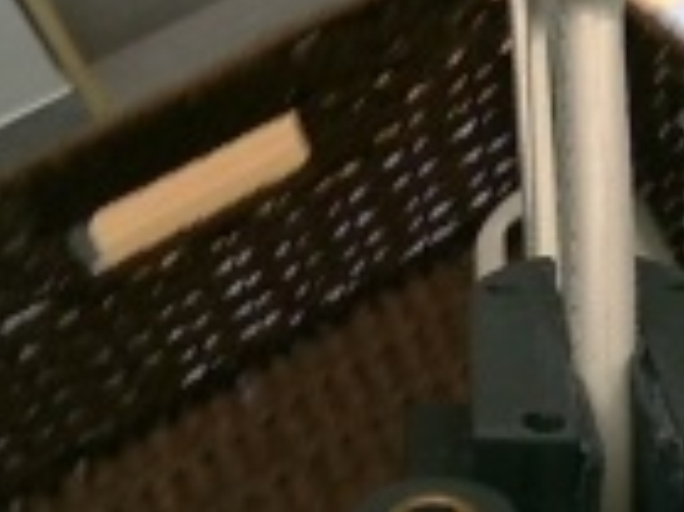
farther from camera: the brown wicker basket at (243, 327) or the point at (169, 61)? Depth comparison of the brown wicker basket at (243, 327) and the point at (169, 61): the farther is the point at (169, 61).
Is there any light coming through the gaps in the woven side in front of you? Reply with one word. Yes
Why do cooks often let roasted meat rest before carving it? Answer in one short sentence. Resting helps the meat keep more of its juices when it is cut.
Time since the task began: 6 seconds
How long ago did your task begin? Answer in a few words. 6 seconds ago
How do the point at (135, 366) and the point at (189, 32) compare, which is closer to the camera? Between the point at (135, 366) and the point at (189, 32), the one closer to the camera is the point at (135, 366).
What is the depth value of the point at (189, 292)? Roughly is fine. Relative to the camera, the point at (189, 292) sits at a depth of 14 in.
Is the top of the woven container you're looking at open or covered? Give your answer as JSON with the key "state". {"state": "open"}
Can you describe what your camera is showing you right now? I see a dark brown woven basket from close up, with light showing through small gaps in its side and a tan, rounded slot-like shape near its rim. On the right, pale rod-like parts run down between dark gripper parts. The image is blurry, and there are grey and pale surfaces beyond the basket at the top left.
